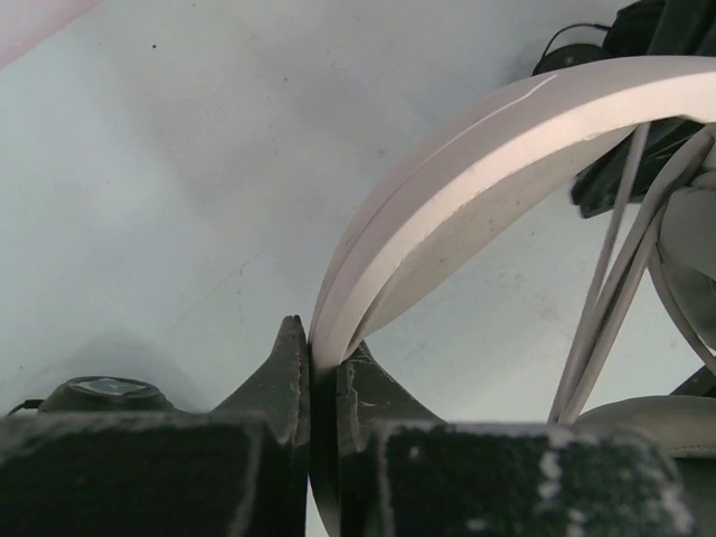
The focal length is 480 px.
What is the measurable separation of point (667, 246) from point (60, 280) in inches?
19.78

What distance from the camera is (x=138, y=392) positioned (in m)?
0.372

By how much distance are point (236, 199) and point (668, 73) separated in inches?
16.65

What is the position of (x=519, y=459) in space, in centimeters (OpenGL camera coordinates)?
(1.1, -1.3, -3.3)

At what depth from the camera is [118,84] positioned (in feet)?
1.723

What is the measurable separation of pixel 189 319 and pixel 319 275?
128 millimetres

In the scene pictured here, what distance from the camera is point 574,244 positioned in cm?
43.4

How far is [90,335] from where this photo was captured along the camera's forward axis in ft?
1.461

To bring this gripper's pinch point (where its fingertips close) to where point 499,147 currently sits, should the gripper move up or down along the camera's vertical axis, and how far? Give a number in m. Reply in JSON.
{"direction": "up", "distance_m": 0.041}

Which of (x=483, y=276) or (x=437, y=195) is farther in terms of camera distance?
(x=483, y=276)

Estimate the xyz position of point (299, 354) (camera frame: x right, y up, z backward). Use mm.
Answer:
(-13, -19, -107)

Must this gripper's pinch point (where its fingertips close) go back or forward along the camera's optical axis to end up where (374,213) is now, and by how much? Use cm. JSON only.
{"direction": "back", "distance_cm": 4.0}

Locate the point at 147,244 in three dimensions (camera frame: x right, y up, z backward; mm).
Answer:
(-210, 24, -467)

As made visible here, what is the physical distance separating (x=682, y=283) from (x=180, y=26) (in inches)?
22.51

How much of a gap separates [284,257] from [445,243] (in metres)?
0.348

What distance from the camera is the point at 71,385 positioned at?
0.352 meters

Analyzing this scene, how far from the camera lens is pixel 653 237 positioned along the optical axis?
14.8 cm

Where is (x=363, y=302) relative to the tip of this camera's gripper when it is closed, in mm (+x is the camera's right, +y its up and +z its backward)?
(11, 11, 47)

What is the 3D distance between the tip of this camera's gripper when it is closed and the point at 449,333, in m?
0.288

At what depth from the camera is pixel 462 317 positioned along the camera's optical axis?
1.390 feet

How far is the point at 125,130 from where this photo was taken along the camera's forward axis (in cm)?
50.7

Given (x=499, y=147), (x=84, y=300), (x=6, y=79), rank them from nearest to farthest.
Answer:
1. (x=499, y=147)
2. (x=84, y=300)
3. (x=6, y=79)

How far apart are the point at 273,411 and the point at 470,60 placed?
1.630ft

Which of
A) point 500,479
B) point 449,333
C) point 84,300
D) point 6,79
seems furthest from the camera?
point 6,79

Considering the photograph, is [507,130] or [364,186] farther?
[364,186]

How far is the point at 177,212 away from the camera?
47.4 centimetres

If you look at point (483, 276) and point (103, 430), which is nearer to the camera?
point (103, 430)
